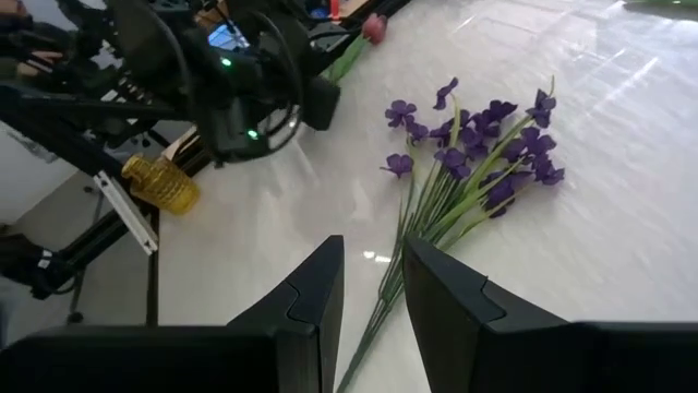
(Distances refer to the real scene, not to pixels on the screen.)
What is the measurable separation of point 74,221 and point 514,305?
4038 millimetres

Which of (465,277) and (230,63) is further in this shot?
(230,63)

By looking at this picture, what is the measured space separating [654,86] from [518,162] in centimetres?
12.7

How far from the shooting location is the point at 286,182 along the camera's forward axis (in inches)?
18.68

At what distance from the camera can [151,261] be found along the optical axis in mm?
536

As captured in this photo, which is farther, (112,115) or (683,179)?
(112,115)

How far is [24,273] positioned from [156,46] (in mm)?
552

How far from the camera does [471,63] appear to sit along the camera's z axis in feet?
1.387

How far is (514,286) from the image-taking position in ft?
0.839

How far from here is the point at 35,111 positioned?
48.4 cm

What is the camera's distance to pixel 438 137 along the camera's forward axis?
375mm

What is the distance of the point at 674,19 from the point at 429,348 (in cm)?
40.9

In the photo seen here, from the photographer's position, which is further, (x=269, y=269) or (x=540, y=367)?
(x=269, y=269)

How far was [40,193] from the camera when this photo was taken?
3566 mm

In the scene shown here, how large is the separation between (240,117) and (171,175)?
23.7 cm

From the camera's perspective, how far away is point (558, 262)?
250mm

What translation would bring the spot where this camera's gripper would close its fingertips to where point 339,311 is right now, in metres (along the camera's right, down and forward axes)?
(-0.012, 0.011, -0.022)

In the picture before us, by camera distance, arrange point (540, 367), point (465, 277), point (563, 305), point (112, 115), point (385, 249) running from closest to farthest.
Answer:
point (540, 367) < point (465, 277) < point (563, 305) < point (385, 249) < point (112, 115)

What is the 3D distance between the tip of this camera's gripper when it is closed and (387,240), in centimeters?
23.0

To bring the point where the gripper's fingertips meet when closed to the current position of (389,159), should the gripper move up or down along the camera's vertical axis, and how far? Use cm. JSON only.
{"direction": "up", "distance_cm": 5.3}

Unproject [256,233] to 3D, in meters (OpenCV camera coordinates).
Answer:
(-0.113, 0.050, 0.445)

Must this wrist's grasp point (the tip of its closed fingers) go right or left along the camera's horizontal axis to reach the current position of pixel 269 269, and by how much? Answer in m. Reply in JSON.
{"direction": "left", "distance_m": 0.096}

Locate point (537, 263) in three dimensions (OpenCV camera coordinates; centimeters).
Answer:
(13.9, 5.1, 25.7)

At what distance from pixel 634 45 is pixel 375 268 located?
31.3 cm

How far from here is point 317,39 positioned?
2.016ft

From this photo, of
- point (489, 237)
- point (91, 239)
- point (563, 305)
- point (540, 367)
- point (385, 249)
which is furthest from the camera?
point (91, 239)

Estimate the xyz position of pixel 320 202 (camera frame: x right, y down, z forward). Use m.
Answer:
(-0.031, 0.011, 0.417)
